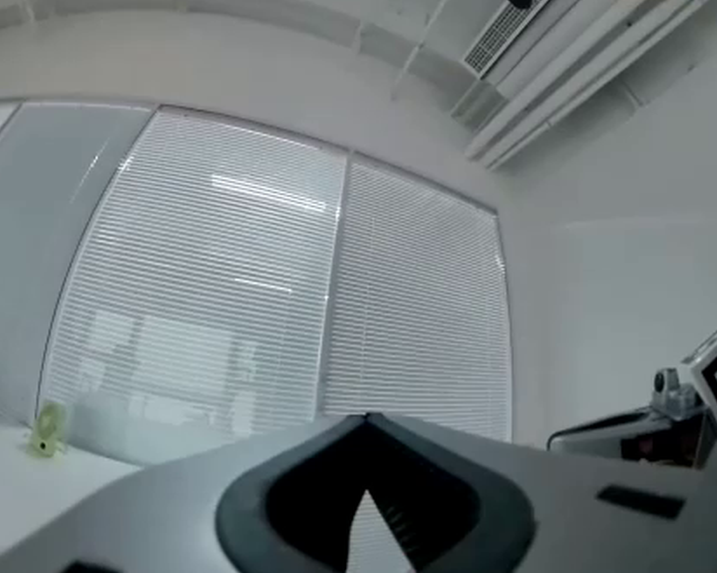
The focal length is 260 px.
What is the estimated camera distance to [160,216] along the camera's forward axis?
88.8cm

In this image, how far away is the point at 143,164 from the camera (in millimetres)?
904

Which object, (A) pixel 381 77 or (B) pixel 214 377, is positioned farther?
(A) pixel 381 77

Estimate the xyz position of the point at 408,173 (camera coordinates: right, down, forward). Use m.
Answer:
(0.286, -0.658, 1.439)

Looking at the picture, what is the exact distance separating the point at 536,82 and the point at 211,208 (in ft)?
6.213

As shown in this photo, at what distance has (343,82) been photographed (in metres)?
1.493

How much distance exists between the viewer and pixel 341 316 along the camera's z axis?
106.6 cm

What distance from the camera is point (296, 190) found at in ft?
3.776

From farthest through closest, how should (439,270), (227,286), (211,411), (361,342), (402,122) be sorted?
(402,122), (439,270), (361,342), (227,286), (211,411)

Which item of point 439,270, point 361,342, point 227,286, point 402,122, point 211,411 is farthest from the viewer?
point 402,122

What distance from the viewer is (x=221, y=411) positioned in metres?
0.795

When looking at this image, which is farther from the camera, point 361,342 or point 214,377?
point 361,342

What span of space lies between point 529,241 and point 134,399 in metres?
2.394

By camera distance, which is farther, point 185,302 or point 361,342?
point 361,342

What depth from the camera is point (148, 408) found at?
0.701m

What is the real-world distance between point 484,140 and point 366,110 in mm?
854

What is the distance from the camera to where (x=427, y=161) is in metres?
1.545

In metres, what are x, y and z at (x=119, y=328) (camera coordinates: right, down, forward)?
(-0.840, 0.144, 0.730)

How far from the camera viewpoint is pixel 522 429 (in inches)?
48.68

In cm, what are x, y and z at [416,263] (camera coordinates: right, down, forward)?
(29.1, -11.4, 128.6)

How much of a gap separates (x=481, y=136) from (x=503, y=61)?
0.534 m

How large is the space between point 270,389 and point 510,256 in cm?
161.2

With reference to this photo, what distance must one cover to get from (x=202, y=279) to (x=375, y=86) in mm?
1712
